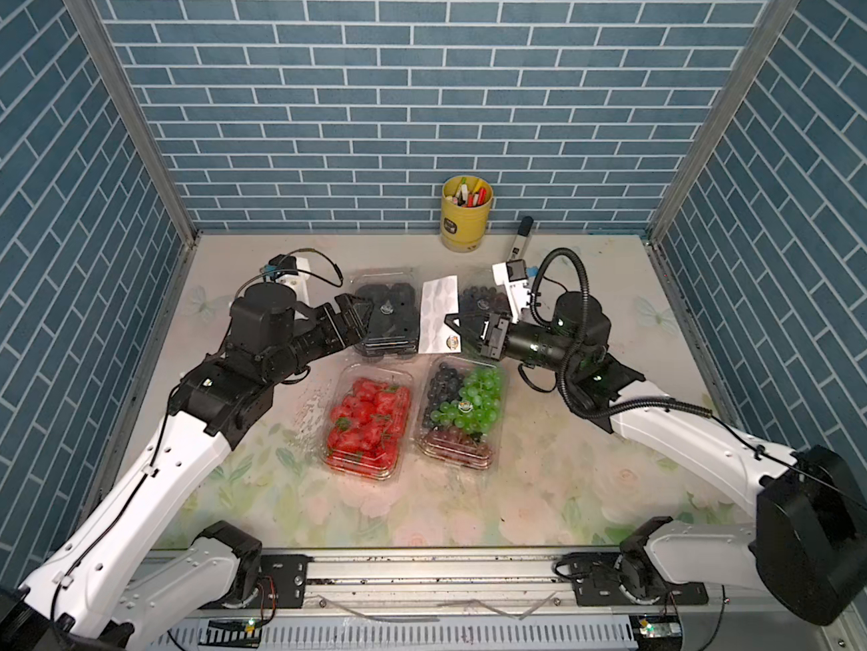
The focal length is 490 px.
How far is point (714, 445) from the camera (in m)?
0.50
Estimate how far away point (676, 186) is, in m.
1.15
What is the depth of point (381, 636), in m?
0.71
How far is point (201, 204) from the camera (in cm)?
120.9
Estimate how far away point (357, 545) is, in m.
0.79
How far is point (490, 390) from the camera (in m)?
0.89
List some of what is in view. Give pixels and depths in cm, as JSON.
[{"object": "clear box of red berries", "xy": [367, 414], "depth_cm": 87.0}, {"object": "yellow pen cup", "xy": [467, 205], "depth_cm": 109.4}, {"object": "clear box of mixed grapes", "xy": [463, 404], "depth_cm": 85.1}]
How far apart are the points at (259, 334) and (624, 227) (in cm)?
106.0
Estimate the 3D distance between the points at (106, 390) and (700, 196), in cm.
130.5
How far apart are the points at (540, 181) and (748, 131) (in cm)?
40.7
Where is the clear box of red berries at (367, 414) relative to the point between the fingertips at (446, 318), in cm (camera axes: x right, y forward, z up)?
-13.1, 11.4, -18.1
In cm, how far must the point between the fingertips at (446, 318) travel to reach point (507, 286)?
10.9
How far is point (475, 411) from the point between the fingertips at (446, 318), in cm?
20.3
